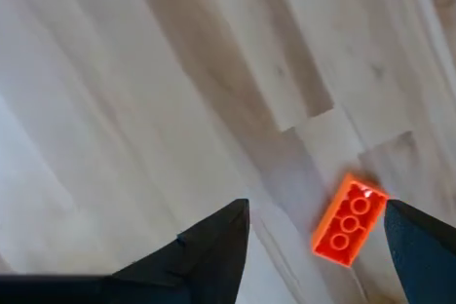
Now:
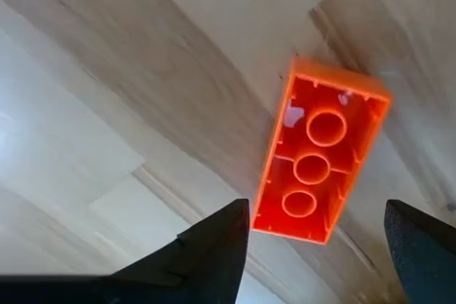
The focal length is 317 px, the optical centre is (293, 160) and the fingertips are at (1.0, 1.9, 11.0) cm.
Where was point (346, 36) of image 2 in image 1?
[372, 167]
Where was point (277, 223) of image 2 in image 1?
[327, 251]
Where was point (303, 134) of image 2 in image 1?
[348, 207]
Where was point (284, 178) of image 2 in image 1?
[333, 227]
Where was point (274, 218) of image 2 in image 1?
[326, 248]
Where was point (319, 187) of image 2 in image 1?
[350, 234]
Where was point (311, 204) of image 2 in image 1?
[345, 242]
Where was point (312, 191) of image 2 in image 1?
[347, 235]
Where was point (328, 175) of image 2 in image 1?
[356, 229]
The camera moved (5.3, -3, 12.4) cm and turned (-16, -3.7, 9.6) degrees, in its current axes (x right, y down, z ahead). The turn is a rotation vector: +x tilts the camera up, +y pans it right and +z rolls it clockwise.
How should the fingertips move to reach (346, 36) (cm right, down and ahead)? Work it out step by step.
Match in image 1: (372, 167)
Lens distortion: small
Corrected for the turn = (372, 167) rotated by (16, 3.7, -9.6) degrees = (390, 60)
Shift in x = 390 - 346 = 44 px
Pixels from centre = 390 - 293 = 97 px
Depth = (focal length * move right - pixels from centre * move ahead) / shift = (317 * 5.3 - 97 * 12.4) / 44 = (1680.1 - 1202.8) / 44 = 477.3 / 44 = 10.8 cm
Right of the camera = (x - centre x) * depth / focal length = (346 - 293) * 10.8 / 317 = 1.8 cm
Down from the camera = (y - centre y) * depth / focal length = (36 - 160) * 10.8 / 317 = -4.2 cm
From the fingertips = (right, down, depth) - fingertips = (1.8, -4.2, 10.8) - (1.0, 1.9, 11.0) = (0.8, -6.1, -0.2) cm
If I closed now, would that point be between the fingertips? no
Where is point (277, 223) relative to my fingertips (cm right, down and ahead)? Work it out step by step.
Match in image 1: (327, 251)
Lens distortion: small
Corrected for the turn = (327, 251) rotated by (16, 3.7, -9.6) degrees = (353, 153)
Shift in x = 353 - 277 = 76 px
Pixels from centre = 353 - 293 = 60 px
Depth = (focal length * move right - pixels from centre * move ahead) / shift = (317 * 5.3 - 60 * 12.4) / 76 = (1680.1 - 744) / 76 = 936.1 / 76 = 12.3 cm
Right of the camera = (x - centre x) * depth / focal length = (277 - 293) * 12.3 / 317 = -0.6 cm
Down from the camera = (y - centre y) * depth / focal length = (223 - 160) * 12.3 / 317 = 2.4 cm
From the fingertips = (right, down, depth) - fingertips = (-0.6, 2.4, 12.3) - (1.0, 1.9, 11.0) = (-1.6, 0.5, 1.3) cm
If I closed now, would that point be between the fingertips? maybe
